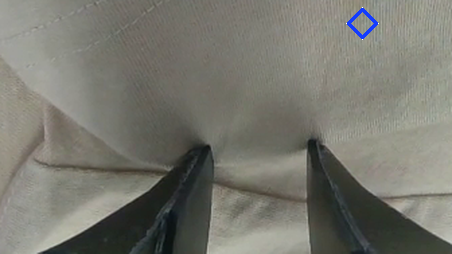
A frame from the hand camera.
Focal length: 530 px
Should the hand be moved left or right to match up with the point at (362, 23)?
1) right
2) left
1

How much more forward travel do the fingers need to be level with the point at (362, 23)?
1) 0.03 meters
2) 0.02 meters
2

